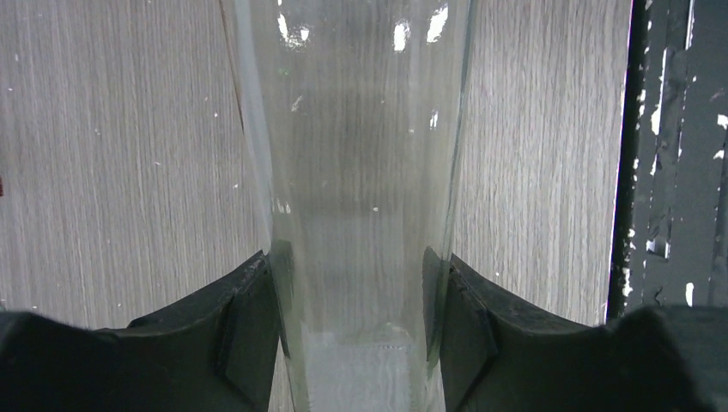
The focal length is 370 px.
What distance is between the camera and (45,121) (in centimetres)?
24.7

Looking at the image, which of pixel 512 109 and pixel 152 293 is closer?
pixel 512 109

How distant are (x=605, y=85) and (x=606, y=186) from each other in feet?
0.17

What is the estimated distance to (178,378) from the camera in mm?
58

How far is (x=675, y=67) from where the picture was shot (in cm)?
18.1

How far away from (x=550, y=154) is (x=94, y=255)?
0.29 m

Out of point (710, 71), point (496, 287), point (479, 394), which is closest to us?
point (479, 394)

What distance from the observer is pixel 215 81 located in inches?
8.81

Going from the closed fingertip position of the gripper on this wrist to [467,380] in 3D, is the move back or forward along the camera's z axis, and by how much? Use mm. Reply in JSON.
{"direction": "back", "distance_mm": 65}

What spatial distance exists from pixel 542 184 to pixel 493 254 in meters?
0.05

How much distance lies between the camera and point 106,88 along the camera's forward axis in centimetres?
23.7

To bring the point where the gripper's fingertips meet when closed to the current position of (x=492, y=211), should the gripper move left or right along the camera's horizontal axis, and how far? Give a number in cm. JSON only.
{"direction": "right", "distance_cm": 7.3}

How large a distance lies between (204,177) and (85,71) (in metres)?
0.11

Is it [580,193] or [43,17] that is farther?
[43,17]

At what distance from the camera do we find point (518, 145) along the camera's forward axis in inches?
7.79

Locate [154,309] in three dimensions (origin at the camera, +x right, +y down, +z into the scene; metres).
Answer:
(-0.141, 0.068, 0.248)

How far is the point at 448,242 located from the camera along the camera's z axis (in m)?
0.21

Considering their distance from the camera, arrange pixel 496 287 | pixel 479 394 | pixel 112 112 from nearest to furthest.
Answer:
pixel 479 394, pixel 496 287, pixel 112 112

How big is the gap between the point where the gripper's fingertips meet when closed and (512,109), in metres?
0.12

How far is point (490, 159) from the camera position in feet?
0.66

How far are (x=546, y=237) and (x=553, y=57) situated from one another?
0.09 meters

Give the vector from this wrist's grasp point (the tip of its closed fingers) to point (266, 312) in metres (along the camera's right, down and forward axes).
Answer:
(-0.026, 0.012, -0.043)

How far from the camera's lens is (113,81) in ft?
0.77

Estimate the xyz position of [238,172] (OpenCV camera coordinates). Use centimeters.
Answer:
(-7.7, -2.2, 22.7)

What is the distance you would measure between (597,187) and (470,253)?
0.07m

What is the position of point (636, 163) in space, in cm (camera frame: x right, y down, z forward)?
(14.0, -2.3, 18.9)

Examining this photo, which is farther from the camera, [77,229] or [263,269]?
[77,229]
